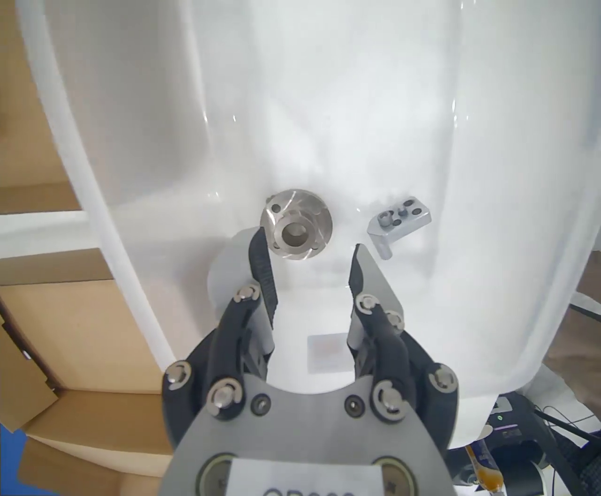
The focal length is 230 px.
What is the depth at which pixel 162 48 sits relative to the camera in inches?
4.20

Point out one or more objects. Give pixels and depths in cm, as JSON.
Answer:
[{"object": "flanged hub", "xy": [296, 230], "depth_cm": 16.0}, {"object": "bracket", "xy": [399, 220], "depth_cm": 15.9}]

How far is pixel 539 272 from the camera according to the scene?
191 millimetres

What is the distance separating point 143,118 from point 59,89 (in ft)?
0.12

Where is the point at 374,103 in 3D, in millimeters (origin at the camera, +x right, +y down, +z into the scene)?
(52, -96, 143)

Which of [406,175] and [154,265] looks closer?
[154,265]

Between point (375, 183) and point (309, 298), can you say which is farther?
point (309, 298)

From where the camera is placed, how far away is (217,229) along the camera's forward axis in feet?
0.51

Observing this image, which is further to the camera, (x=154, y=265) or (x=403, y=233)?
(x=403, y=233)

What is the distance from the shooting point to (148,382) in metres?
0.25

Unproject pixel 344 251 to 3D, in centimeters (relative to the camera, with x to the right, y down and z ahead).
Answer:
(4.1, 0.1, 18.6)

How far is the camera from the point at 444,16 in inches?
4.80

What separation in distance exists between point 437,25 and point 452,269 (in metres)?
0.17

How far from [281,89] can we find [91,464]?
0.53 metres

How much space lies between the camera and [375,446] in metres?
0.05

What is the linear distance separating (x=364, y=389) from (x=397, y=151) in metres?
0.15

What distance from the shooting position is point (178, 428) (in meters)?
0.06

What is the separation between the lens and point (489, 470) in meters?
0.49
